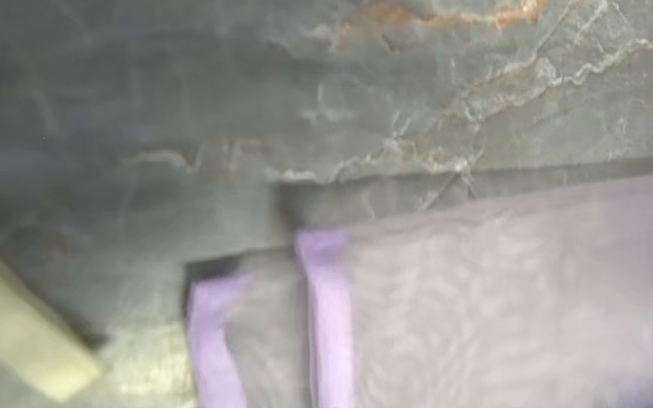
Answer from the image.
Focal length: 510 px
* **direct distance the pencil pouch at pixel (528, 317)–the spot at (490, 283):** 0.026 m
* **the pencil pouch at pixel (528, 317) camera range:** 0.195 m
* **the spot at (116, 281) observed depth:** 0.147 m
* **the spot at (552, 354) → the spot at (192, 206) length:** 0.149 m
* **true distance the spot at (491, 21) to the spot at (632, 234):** 0.117 m
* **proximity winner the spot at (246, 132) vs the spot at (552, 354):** The spot at (246, 132)
